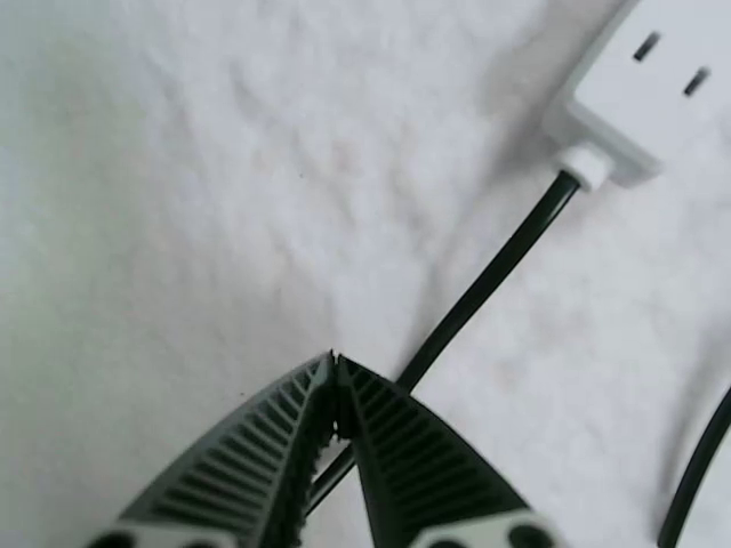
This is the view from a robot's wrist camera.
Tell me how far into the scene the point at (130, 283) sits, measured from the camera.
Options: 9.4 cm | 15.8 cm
15.8 cm

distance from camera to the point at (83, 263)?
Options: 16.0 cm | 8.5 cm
16.0 cm

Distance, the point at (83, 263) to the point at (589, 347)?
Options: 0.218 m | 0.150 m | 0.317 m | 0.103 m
0.150 m

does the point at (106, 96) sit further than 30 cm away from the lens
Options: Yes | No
No

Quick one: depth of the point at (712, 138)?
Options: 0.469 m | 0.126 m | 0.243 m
0.126 m

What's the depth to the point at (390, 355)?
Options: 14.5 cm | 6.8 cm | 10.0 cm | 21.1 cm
14.5 cm

